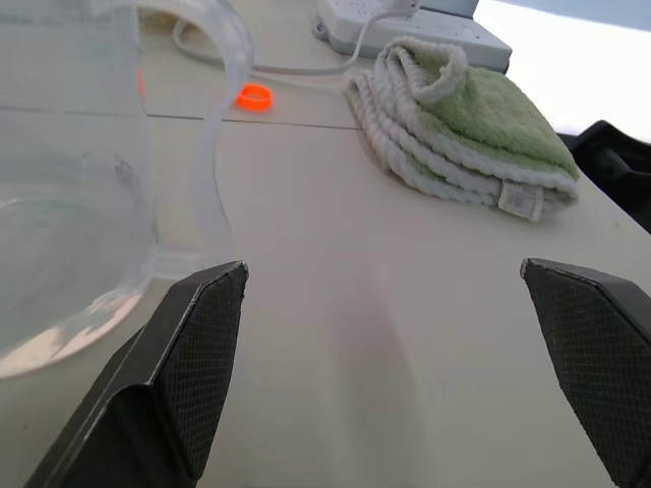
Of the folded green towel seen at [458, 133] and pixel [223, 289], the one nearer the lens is pixel [223, 289].
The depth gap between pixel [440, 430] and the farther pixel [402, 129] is 10.3 cm.
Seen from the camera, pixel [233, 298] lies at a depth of 9.0 cm.
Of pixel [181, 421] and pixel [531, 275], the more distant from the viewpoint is pixel [531, 275].
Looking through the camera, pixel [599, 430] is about 7.2 cm away.
